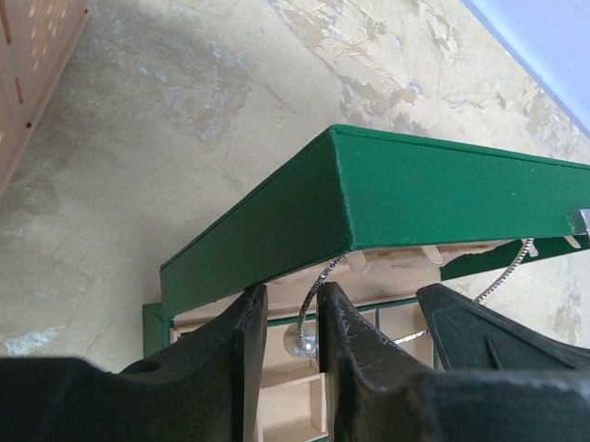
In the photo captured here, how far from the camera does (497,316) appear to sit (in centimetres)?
18.3

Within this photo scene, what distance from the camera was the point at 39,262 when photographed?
0.24 meters

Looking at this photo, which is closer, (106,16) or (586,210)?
(586,210)

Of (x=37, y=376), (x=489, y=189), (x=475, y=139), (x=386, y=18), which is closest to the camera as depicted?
(x=37, y=376)

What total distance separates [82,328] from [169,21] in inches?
8.35

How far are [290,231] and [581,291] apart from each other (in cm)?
66.9

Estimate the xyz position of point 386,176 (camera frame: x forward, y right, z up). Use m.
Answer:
(0.093, 0.022, 0.010)

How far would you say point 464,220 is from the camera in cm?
10.3

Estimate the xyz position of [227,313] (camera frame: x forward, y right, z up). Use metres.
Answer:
(0.110, -0.018, -0.025)

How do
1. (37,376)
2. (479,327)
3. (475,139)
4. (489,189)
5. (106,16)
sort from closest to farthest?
(37,376), (489,189), (479,327), (106,16), (475,139)

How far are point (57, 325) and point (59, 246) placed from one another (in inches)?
1.85

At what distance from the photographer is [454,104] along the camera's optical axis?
1.456 ft

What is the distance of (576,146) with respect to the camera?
23.57 inches

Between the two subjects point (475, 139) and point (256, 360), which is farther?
point (475, 139)

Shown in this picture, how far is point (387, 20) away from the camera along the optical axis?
0.40 m

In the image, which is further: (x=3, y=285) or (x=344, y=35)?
(x=344, y=35)

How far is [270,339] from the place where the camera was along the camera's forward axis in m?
0.27

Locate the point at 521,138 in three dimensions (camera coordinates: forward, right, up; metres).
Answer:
(0.515, 0.300, 0.110)

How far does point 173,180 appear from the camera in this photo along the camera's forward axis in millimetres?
283

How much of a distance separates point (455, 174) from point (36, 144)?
0.24 metres

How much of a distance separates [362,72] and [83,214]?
26.5 centimetres

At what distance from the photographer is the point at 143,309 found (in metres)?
0.27

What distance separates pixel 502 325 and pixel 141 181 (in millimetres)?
230
